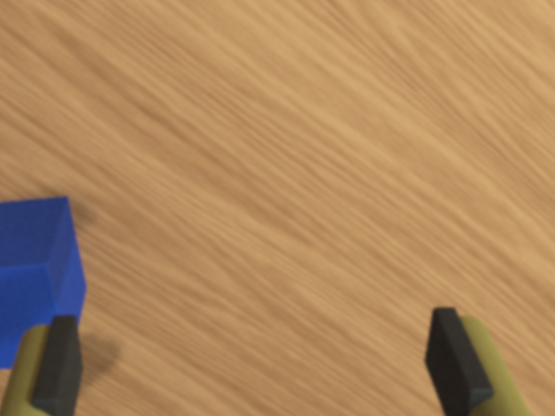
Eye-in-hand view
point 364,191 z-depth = 277 millimetres
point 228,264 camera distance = 287 millimetres
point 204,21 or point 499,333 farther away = Point 499,333
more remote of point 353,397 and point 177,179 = Point 353,397
